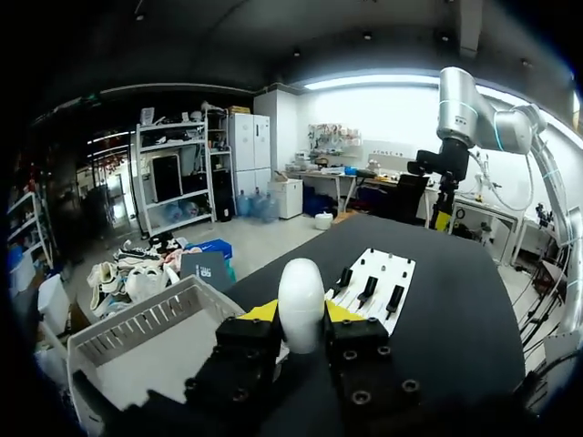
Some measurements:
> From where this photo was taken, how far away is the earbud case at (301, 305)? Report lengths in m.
That's 0.08 metres.
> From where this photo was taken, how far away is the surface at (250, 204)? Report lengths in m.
That's 3.16 metres.
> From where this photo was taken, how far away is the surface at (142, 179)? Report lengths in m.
That's 2.03 metres.
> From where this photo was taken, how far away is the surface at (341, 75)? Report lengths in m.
That's 2.51 metres.
